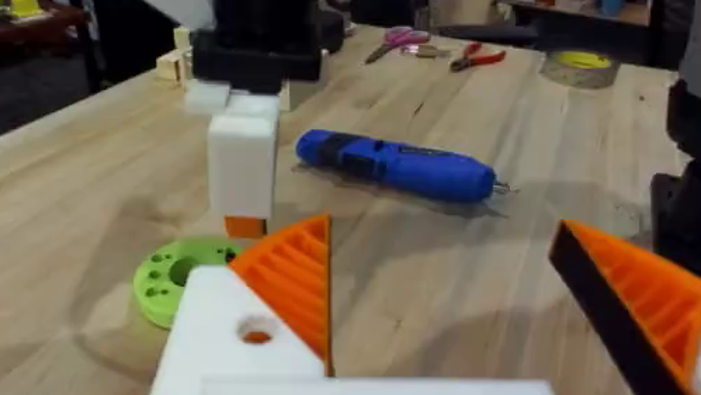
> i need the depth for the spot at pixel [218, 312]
134 millimeters.
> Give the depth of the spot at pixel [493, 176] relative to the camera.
487 millimeters.
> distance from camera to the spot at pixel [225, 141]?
280 millimeters.
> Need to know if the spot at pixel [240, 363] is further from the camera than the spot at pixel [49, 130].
No.
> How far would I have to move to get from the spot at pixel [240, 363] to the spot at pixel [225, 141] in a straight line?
180 millimeters.
